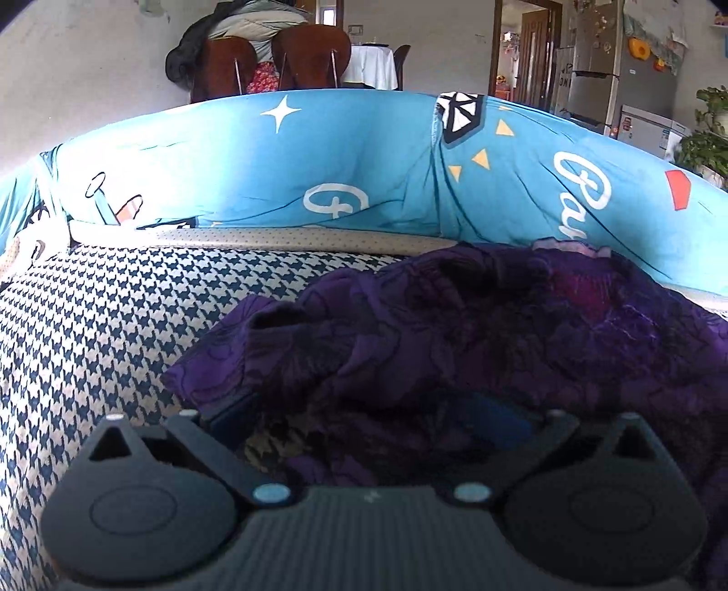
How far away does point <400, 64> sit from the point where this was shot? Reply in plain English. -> The camera is separated from point <400, 64> by 157.7 centimeters.
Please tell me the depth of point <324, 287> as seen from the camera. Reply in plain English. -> Relative to the camera, point <324, 287> sits at a depth of 22.0 centimeters.
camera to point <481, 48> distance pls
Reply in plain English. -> Relative to the camera, point <481, 48> sits at a depth of 278.4 centimeters.
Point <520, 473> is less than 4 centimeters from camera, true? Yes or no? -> no
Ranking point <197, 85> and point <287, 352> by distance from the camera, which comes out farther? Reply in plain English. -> Comparing how far point <197, 85> and point <287, 352> are from the camera, the farther is point <197, 85>.
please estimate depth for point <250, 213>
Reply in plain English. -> Point <250, 213> has a depth from the camera of 38.0 centimeters.
